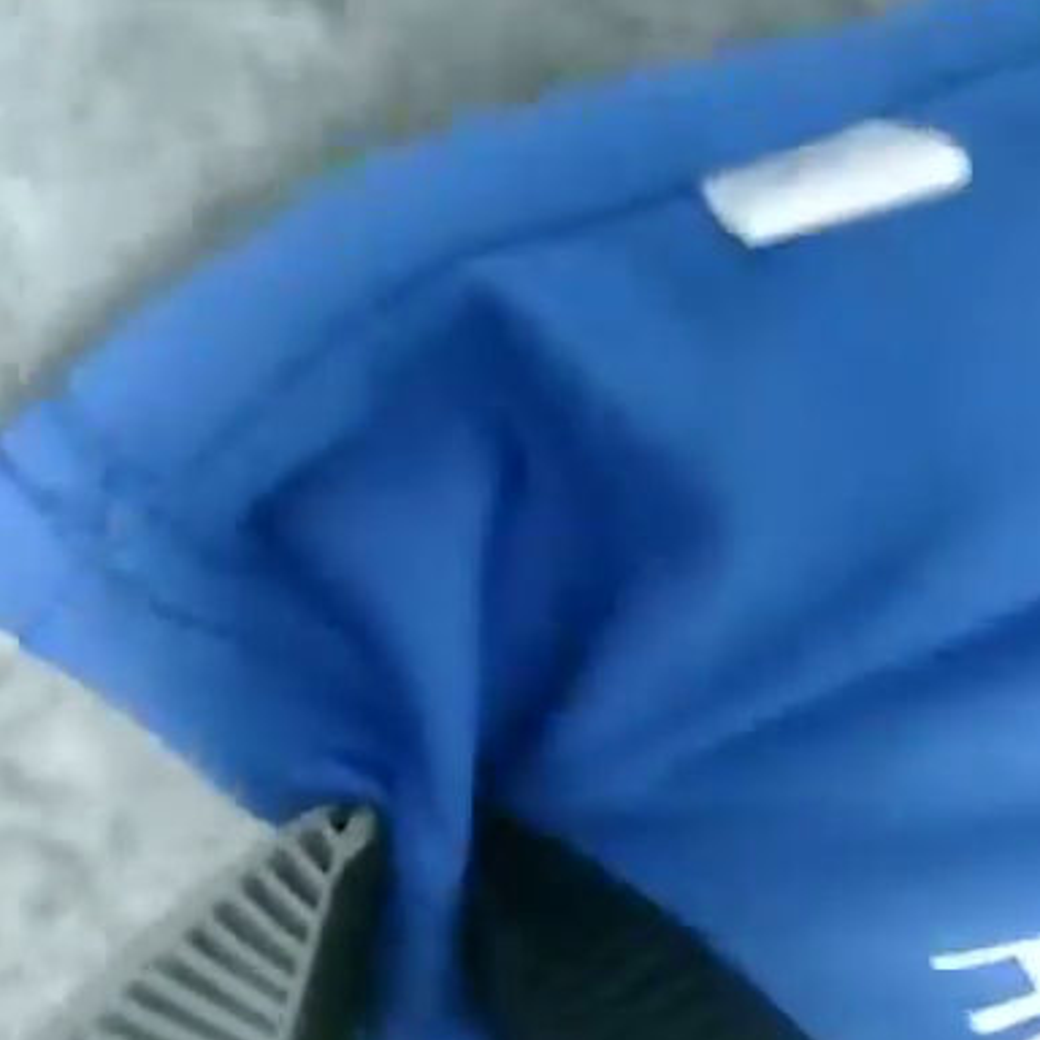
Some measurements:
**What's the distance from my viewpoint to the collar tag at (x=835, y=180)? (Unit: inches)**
I'd say 4.5 in.

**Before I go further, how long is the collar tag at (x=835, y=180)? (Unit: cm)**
I'd put the collar tag at (x=835, y=180) at 2.3 cm.

